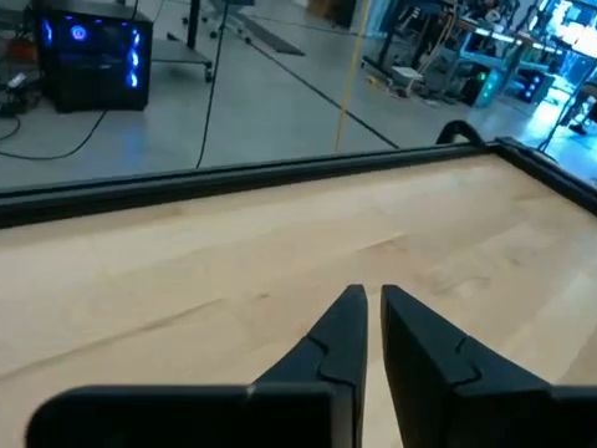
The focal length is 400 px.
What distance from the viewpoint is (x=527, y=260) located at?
44.7 cm

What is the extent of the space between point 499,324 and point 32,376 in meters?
0.341

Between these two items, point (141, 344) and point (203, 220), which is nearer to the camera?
point (141, 344)

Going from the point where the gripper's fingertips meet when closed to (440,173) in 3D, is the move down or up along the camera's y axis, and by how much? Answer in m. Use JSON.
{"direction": "up", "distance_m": 0.095}

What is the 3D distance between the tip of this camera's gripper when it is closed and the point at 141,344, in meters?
0.188

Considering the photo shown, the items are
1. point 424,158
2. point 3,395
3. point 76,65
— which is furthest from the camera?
point 76,65

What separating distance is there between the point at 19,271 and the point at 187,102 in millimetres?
2546

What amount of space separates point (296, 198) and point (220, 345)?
0.200 meters

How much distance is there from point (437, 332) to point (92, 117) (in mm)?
2453

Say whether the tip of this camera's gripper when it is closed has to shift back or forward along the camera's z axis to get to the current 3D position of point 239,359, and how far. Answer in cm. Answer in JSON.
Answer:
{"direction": "forward", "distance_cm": 14.8}

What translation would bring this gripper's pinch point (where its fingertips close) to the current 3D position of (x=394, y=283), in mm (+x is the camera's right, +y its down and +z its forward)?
(66, 32, 244)

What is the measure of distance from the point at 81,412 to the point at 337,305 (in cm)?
6.0

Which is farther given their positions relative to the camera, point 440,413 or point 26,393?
point 26,393

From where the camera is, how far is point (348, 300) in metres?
0.092

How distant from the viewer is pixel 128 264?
0.972 feet

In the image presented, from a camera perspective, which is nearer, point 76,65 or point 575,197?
point 575,197

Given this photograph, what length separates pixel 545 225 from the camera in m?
0.536

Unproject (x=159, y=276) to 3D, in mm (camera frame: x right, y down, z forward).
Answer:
(-98, 38, 294)

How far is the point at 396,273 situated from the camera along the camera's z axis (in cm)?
36.5

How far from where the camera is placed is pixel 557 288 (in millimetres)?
416

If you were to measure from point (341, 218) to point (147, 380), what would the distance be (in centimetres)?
24.3

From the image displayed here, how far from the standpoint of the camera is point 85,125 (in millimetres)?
2108

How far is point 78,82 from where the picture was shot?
7.088 feet

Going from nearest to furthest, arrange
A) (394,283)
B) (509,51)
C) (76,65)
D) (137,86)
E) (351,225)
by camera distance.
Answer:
1. (394,283)
2. (351,225)
3. (76,65)
4. (137,86)
5. (509,51)

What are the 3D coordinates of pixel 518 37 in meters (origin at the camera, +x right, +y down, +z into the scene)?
(1.932, -1.640, 3.375)

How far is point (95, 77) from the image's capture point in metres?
2.194

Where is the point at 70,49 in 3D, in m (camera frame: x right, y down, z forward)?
(-1.116, -0.859, 2.074)
